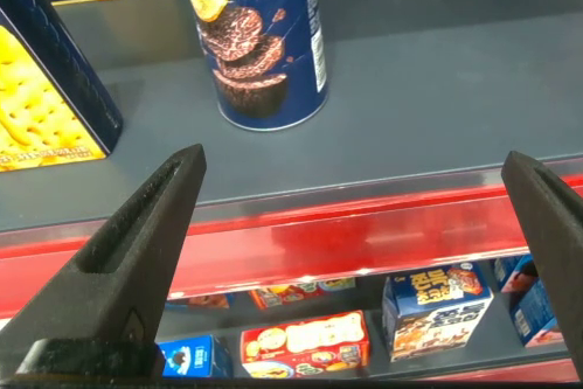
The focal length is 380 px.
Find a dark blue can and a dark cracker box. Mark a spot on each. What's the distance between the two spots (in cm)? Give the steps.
Dark blue can: pixel (263, 50), depth ≈ 17.9 cm
Dark cracker box: pixel (20, 87), depth ≈ 17.5 cm
Gap across the image ≈ 11.3 cm
Depth gap = 17.9 - 17.5 = 0.4 cm
Distance = sqrt(gap across the image^2 + depth gap^2) = sqrt(11.3^2 + 0.4^2) = 11.3 cm
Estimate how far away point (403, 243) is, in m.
0.191
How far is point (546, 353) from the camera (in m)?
0.497
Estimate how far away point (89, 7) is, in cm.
33.4
